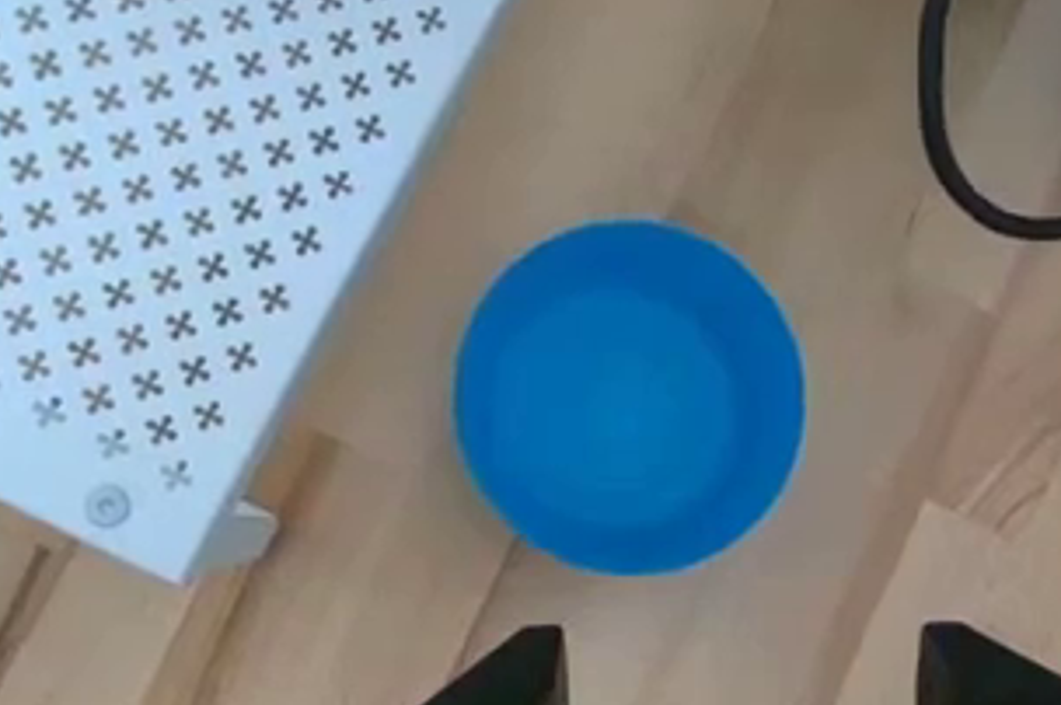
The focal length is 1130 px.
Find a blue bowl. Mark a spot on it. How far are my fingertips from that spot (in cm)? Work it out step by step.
Where the fingertips would meet: pixel (752, 686), depth ~ 11.0 cm
Blue bowl: pixel (626, 389), depth ~ 42.4 cm
Ahead = object depth - fingertip depth = 42.4 - 11.0 = 31.4 cm
Right of the fingertips ~ -1.8 cm
Down from the fingertips ~ -5.6 cm
Straight-line distance = sqrt(ahead**2 + right**2 + down**2) = sqrt(31.4**2 + (-1.8)**2 + (-5.6)**2) = 31.9 cm
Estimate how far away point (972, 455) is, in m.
0.454
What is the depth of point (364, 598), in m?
0.407
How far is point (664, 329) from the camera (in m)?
0.426
